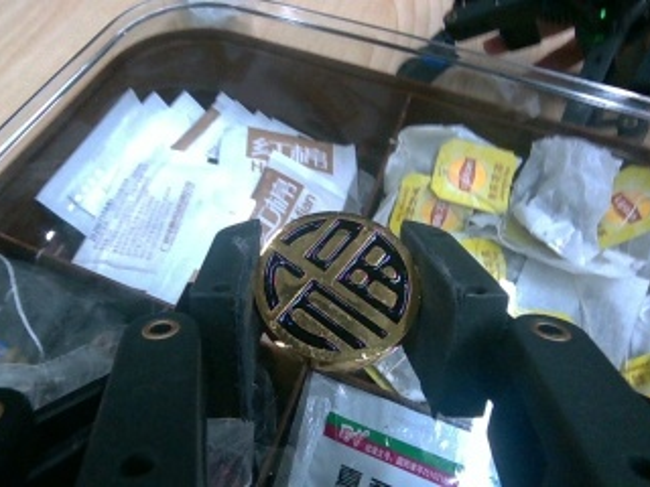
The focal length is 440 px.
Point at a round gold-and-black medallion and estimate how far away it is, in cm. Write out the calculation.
Position in the image: (336, 291)
Endpoints: (273, 242), (403, 335)
Apparent size = sqrt((403 - 273)^2 + (335 - 242)^2) = 160 px
Real size: about 3.3 cm
Distance = focal length * real size / apparent size = 440 * 3.3 / 160 = 9.1 cm
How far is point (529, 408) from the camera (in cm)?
6.2
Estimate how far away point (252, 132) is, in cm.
20.7
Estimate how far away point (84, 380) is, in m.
0.138
